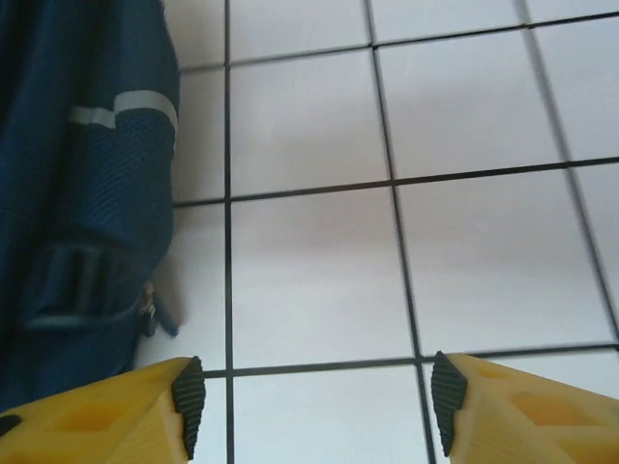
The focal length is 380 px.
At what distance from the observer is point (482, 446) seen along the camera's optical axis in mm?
67

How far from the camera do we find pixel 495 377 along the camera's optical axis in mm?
75

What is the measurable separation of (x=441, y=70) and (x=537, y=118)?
0.213 feet

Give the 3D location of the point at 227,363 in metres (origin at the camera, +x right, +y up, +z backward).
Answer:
(-0.044, -0.069, -0.206)

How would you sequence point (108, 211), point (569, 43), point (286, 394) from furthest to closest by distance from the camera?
point (569, 43) > point (286, 394) > point (108, 211)

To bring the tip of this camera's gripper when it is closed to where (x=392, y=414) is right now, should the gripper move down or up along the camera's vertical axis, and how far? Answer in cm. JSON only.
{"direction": "down", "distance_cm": 5.5}

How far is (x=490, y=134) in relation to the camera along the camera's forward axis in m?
0.227

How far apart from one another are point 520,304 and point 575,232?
52 millimetres

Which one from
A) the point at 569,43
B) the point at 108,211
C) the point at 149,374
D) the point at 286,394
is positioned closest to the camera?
the point at 149,374

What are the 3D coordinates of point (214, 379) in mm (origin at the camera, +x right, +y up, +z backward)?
(-51, -77, -204)

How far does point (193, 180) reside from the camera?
23.9 cm

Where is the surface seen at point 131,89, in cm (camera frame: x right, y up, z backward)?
(-8.7, 7.2, -18.5)

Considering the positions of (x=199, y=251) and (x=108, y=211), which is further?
(x=199, y=251)

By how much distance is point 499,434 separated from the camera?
0.061m

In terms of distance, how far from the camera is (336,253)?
21.6 cm

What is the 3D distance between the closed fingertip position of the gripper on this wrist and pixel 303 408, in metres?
0.116

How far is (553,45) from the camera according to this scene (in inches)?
9.41

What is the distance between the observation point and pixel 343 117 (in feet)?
0.788

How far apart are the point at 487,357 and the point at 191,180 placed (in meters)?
0.196

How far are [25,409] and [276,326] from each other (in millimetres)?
146

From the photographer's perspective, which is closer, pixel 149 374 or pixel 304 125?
pixel 149 374

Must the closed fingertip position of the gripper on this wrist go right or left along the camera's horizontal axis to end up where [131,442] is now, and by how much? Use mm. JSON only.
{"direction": "left", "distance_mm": 30}

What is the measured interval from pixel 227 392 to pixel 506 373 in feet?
0.525

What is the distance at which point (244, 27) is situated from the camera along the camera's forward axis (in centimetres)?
26.8

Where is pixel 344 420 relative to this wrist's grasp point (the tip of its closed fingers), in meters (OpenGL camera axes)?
(0.016, -0.058, -0.099)

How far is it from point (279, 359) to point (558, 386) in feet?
0.499
